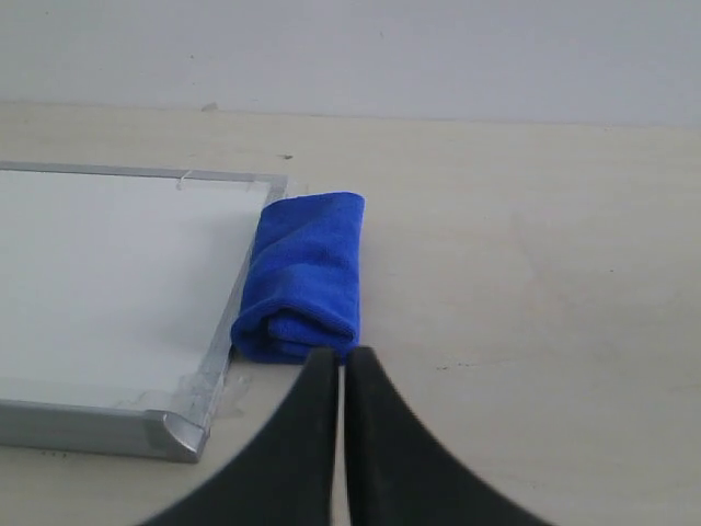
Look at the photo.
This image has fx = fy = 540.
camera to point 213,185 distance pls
about 53.0 centimetres
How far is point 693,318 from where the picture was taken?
about 39.0 centimetres
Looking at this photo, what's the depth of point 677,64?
about 60.5 centimetres
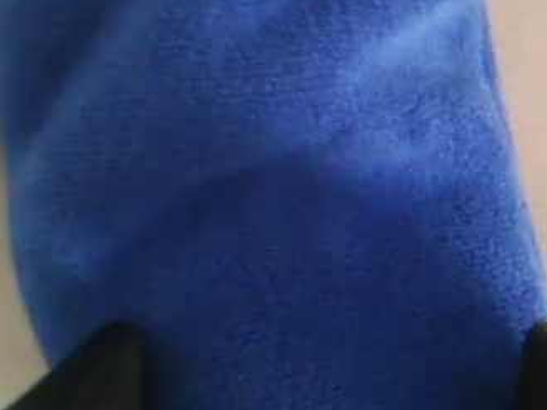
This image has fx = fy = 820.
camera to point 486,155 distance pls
about 12.0 centimetres
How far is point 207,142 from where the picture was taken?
about 11.7 centimetres
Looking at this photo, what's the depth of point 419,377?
about 11.5 centimetres
